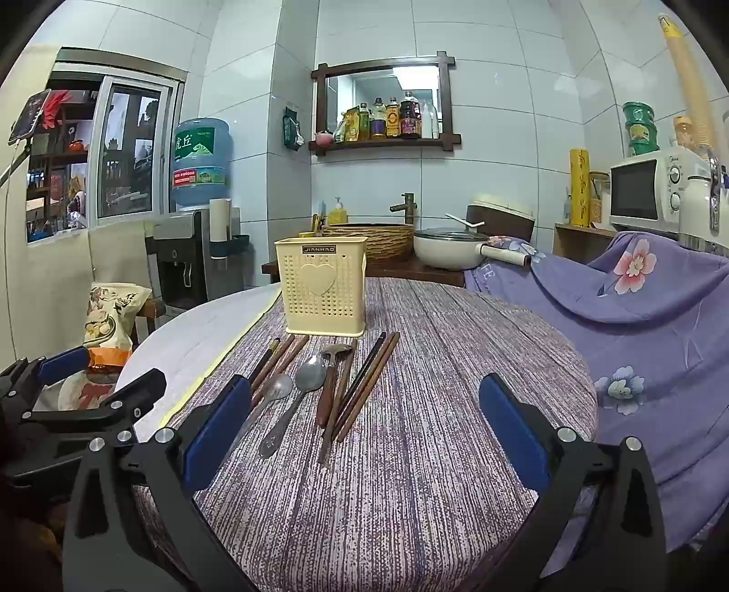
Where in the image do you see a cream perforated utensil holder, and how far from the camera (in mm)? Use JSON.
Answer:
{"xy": [325, 289], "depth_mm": 434}

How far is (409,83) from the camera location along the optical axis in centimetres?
113.9

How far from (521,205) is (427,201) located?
1.514ft

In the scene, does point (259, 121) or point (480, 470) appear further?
point (259, 121)

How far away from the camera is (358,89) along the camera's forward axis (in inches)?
48.15

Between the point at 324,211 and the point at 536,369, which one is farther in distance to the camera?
the point at 324,211

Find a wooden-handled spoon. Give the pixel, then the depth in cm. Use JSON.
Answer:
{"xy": [329, 387], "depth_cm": 29.6}

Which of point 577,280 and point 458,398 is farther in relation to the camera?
point 577,280

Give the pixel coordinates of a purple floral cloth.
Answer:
(638, 310)

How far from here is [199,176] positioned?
930mm

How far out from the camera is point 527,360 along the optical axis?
1.140ft

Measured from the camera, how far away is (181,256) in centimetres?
96.3

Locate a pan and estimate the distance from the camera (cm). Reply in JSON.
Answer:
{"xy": [449, 248], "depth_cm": 89.1}

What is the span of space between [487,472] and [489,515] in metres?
0.045

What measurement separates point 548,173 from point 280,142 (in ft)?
4.244

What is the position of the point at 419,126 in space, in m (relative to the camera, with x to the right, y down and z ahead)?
(0.257, -0.768, 1.111)

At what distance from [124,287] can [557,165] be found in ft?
5.912

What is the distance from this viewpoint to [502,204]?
1010mm

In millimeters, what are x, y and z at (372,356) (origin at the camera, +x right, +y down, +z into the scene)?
(11, 86, 381)

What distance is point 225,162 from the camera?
105.4 cm

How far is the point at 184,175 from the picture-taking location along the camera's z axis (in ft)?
2.965
